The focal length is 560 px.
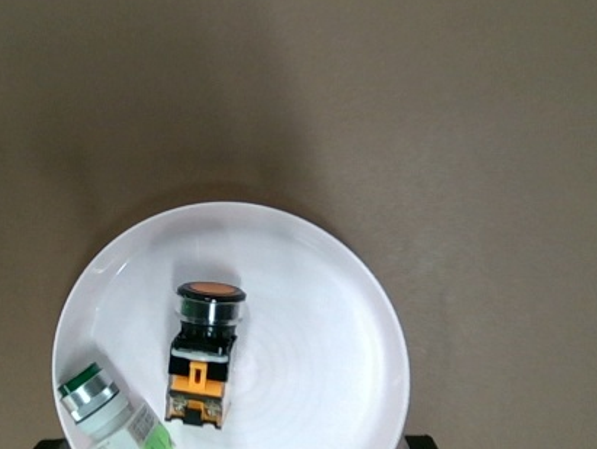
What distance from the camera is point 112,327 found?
29.4 centimetres

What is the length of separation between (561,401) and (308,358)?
0.447 feet

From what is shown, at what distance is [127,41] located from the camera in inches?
11.21

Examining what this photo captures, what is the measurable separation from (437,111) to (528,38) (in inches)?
2.18

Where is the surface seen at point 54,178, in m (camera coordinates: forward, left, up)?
(0.291, 0.129, 0.024)

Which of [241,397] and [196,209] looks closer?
[196,209]

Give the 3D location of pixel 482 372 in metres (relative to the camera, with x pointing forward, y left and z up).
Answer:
(0.299, -0.097, -0.079)

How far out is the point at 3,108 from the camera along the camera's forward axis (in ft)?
0.947

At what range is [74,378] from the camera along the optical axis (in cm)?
27.3

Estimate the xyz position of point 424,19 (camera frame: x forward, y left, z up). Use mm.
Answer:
(282, -62, 101)

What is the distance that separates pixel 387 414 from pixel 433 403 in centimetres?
3.0

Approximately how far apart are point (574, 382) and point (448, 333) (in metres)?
0.072

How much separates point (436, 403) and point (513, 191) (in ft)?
0.388

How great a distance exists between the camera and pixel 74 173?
0.955 ft

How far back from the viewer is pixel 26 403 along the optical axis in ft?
0.996

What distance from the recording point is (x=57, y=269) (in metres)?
0.296

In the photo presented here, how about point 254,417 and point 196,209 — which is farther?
point 254,417

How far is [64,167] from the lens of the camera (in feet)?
0.954

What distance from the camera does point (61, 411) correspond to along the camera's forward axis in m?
0.282

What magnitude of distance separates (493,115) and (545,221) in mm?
60

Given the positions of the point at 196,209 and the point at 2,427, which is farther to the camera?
the point at 2,427
